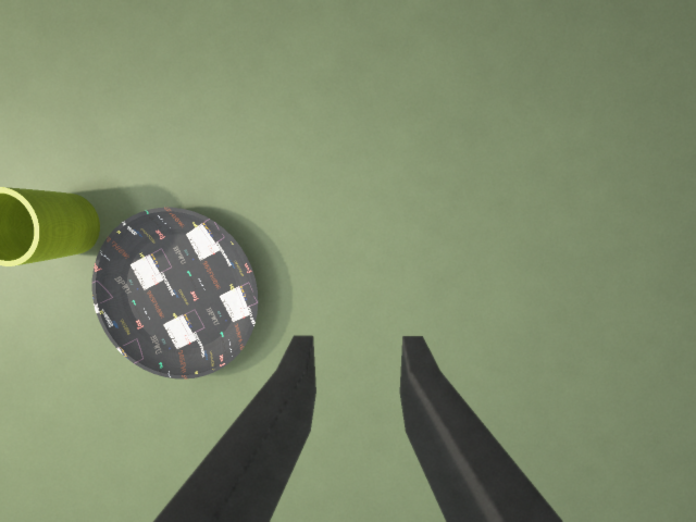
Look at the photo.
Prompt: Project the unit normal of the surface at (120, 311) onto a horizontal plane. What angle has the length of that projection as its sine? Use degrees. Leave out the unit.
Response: 29

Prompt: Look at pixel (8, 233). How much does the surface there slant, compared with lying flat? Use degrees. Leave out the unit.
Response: 88

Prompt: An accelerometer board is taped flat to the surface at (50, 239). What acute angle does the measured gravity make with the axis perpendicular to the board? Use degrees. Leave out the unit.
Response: 89

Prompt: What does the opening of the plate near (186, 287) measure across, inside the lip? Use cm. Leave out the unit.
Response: 14

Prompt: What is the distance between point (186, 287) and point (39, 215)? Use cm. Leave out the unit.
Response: 11

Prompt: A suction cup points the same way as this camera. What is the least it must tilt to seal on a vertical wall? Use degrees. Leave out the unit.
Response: 80

